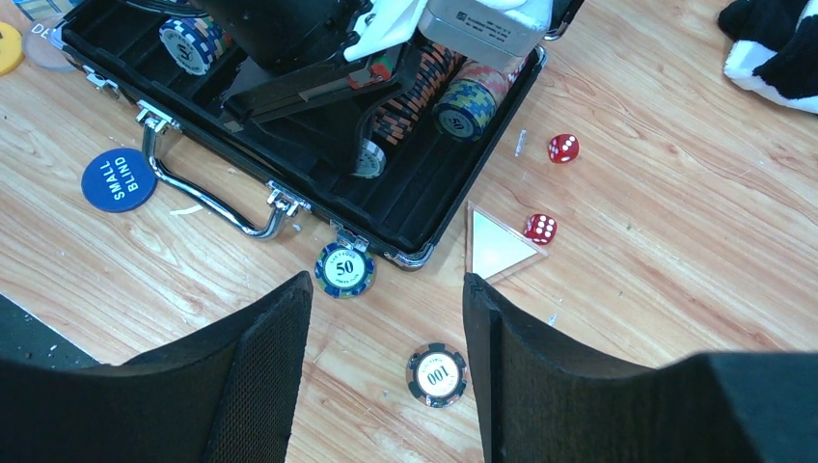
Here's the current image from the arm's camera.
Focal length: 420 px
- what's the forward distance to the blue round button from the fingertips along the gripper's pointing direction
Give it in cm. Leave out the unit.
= 12.6
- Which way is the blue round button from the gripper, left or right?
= left
